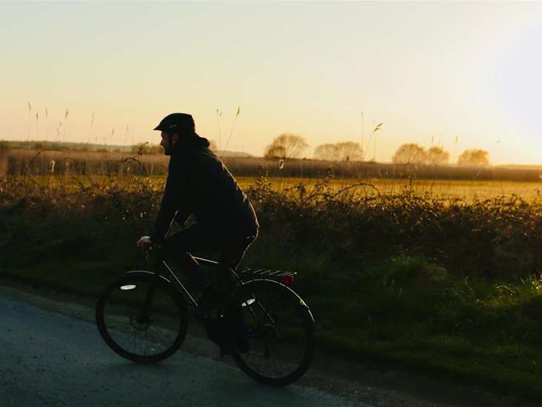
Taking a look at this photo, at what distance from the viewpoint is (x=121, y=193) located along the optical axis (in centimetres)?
1417

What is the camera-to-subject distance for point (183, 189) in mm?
6269

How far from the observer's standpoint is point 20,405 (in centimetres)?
558

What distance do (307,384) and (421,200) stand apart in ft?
19.5

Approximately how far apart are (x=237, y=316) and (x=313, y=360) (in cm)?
133

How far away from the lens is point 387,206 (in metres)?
11.8

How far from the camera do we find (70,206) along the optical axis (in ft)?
48.9

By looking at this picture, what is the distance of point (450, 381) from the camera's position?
265 inches

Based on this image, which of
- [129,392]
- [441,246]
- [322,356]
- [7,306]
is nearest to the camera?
[129,392]

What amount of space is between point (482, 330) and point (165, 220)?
3.69 m

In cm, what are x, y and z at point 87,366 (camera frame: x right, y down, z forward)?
(-173, 154, 678)

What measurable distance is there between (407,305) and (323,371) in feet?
5.91

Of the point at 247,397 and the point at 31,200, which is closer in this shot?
the point at 247,397

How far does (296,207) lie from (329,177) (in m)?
1.38

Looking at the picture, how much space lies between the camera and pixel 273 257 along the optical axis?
10.5 m

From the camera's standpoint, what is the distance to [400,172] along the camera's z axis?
1399 centimetres

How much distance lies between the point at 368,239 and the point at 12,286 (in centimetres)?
555

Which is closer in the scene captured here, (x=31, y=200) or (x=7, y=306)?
(x=7, y=306)

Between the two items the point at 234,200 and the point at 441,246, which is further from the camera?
the point at 441,246

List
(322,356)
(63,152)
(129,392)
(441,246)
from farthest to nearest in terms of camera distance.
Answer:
(63,152)
(441,246)
(322,356)
(129,392)

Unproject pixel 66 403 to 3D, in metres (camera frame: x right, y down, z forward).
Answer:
(-1.62, 1.59, 5.68)

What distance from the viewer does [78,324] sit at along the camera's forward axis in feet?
28.2

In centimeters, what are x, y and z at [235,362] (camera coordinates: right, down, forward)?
(-34, 154, 705)
